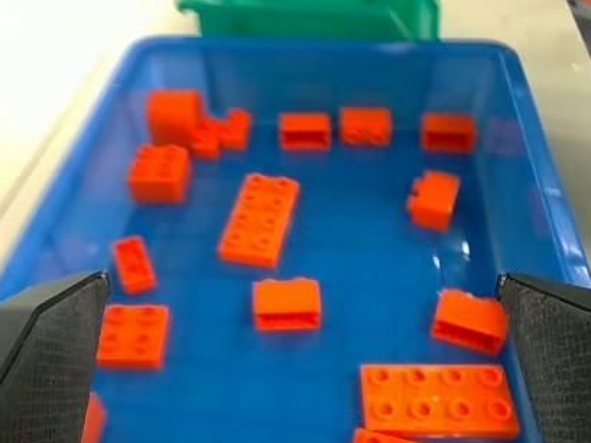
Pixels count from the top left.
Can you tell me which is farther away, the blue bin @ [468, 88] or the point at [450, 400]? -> blue bin @ [468, 88]
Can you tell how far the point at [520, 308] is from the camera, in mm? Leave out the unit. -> 98
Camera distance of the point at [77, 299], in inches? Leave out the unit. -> 3
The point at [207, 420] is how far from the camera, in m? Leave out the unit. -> 0.24
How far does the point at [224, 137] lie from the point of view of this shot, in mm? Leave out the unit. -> 367
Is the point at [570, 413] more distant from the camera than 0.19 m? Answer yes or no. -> no
